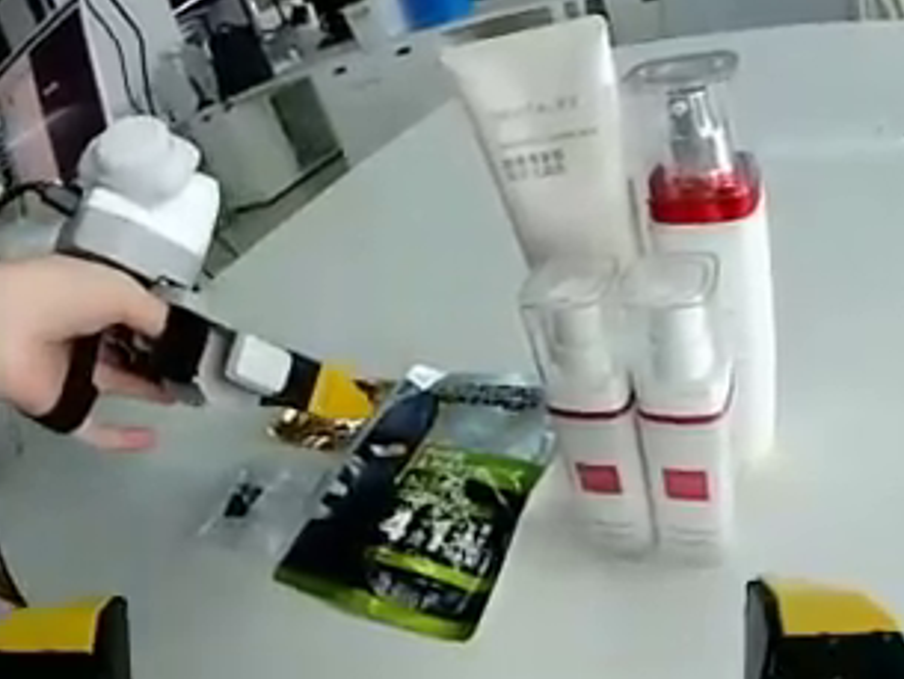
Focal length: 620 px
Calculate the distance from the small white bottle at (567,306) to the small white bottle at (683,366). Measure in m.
0.037 meters
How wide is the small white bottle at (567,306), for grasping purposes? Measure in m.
0.026 meters
